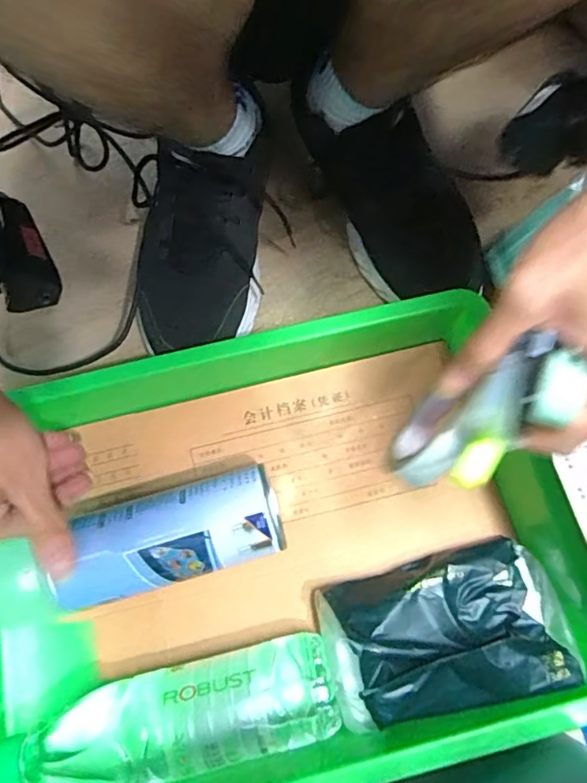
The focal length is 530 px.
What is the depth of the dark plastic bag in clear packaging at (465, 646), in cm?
35.8
